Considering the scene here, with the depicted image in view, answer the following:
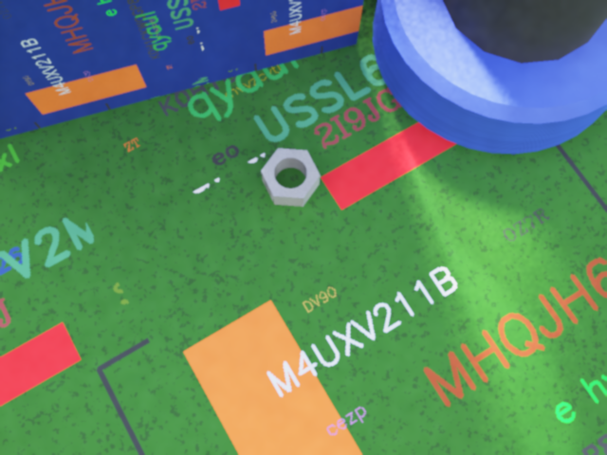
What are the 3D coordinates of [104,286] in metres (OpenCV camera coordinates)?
(-0.074, 0.022, 0.239)

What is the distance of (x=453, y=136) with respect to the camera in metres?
0.248

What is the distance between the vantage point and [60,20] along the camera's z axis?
0.658ft

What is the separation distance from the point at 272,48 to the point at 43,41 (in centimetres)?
8.5

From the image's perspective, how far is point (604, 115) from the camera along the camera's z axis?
261 mm

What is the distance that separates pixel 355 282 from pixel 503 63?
0.310 ft

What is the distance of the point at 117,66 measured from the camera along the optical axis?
233 millimetres

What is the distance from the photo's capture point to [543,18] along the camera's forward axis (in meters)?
0.203

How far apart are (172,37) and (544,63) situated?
0.132 metres

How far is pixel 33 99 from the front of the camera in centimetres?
23.6

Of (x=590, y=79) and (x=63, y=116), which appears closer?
(x=590, y=79)

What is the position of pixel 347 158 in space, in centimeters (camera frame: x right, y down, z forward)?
(1.7, -2.7, 25.4)

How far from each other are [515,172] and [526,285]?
4.5cm

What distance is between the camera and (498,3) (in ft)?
0.675

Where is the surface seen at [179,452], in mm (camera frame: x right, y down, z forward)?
(-43, 78, 223)

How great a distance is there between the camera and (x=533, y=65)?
0.746 feet

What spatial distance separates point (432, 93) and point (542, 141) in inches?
1.89

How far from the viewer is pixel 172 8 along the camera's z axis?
0.211 meters

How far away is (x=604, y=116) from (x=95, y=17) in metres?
0.197
